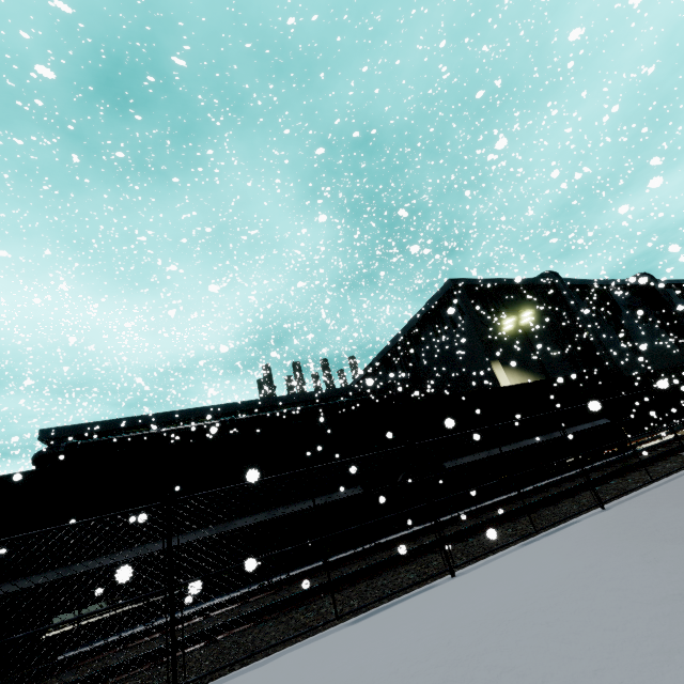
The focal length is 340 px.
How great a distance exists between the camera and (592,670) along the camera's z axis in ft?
9.61

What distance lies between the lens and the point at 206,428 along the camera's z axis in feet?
84.5

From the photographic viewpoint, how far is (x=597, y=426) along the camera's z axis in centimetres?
1594

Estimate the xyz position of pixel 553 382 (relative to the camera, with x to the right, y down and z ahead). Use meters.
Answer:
(10.32, 1.96, 16.72)

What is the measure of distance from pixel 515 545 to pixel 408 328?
2909 cm

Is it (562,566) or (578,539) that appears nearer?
(562,566)

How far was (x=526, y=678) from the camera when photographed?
9.68 feet

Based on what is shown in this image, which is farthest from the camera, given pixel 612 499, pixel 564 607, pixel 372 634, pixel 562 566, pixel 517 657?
pixel 612 499

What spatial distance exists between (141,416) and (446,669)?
27243 mm

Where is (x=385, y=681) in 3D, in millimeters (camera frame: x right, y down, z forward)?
(400, 3135, 3160)

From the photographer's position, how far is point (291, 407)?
2898 centimetres

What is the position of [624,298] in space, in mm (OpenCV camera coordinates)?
(32546, -4983, 39375)

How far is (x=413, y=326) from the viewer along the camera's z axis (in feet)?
113

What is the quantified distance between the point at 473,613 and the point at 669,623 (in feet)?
6.01

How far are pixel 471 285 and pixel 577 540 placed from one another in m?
26.4

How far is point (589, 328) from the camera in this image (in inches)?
1214

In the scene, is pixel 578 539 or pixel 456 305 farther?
pixel 456 305

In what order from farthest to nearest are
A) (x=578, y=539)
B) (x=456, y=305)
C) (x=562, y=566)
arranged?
(x=456, y=305)
(x=578, y=539)
(x=562, y=566)

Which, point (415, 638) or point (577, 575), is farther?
point (577, 575)

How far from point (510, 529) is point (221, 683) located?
5.89 metres

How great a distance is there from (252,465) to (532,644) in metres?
8.60

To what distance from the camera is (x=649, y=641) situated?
3129 mm

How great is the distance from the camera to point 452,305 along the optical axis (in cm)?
3050
